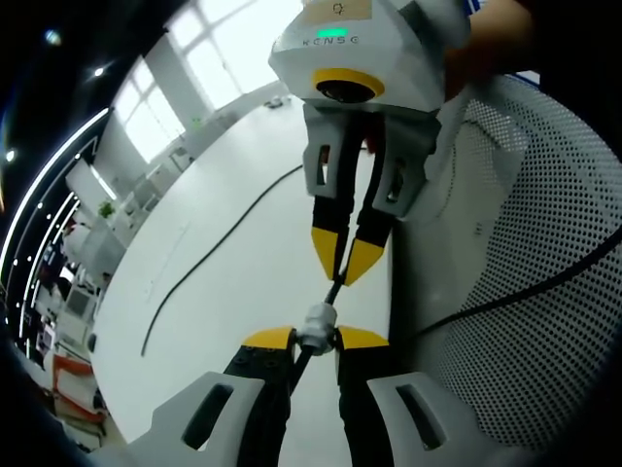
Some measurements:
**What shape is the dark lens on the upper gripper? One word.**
Round

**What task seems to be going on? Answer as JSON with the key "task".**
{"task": "threading a black cable through a small white fitting"}

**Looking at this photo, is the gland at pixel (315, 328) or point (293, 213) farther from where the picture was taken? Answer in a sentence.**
The farther one is point (293, 213).

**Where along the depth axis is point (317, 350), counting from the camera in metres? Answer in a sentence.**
It's roughly 0.105 metres from the lens.

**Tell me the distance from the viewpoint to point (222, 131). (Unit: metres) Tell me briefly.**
Somewhere near 1.454 metres.

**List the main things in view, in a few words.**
Two grippers, black cable, white fitting, white table, perforated mesh, windows

